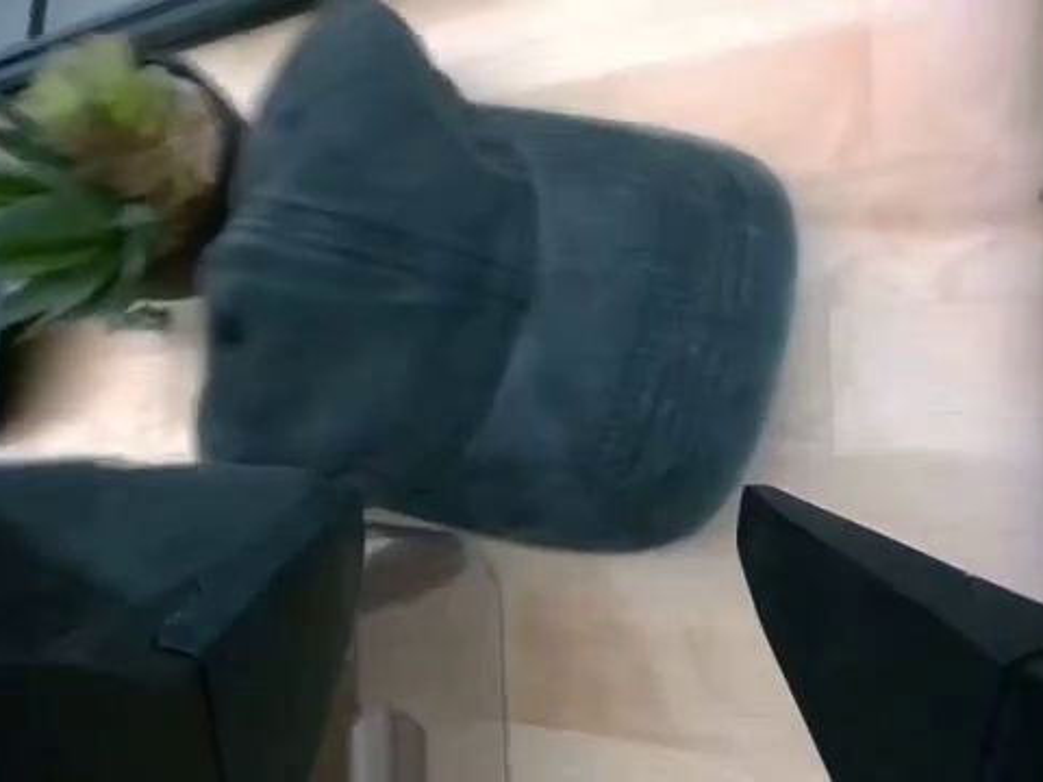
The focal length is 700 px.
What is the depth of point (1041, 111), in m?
0.20
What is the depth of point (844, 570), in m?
0.08
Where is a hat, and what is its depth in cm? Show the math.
Pixel: (503, 272)
Edges: (235, 210), (771, 389)
Size in pixels = √((771 - 235)² + (389 - 210)²) = 565 px
Actual size ≈ 16.5 cm
Distance = focal length × actual size / size in pixels = 700 × 16.5 / 565 = 20.4 cm
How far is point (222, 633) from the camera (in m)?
0.06
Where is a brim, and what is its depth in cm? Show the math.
Pixel: (598, 468)
Edges: (558, 546), (655, 132)
Size in pixels = √((655 - 558)² + (546 - 132)²) = 425 px
Actual size ≈ 13.7 cm
Distance = focal length × actual size / size in pixels = 700 × 13.7 / 425 = 22.6 cm
